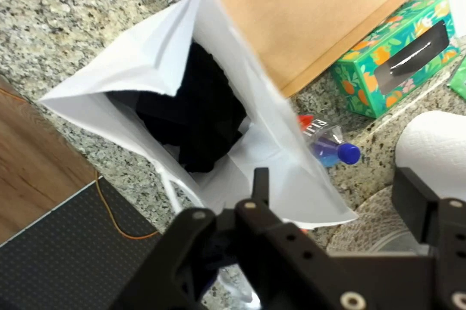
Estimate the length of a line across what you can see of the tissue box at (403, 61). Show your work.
Actual span: about 13.4 cm
Edge pixels: (376, 28), (421, 84)
Apparent span = sqrt((421 - 376)^2 + (84 - 28)^2) = 72 px
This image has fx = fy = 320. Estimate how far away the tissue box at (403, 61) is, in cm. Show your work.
Depth = focal length * actual span / apparent span = 320 * 13.4 / 72 = 59.6 cm
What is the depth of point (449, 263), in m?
0.084
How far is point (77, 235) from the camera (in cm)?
134.1
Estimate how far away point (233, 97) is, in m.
0.515
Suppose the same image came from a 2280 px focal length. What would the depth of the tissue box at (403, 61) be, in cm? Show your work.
Depth = focal length * actual span / apparent span = 2280 * 13.4 / 72 = 424.3 cm
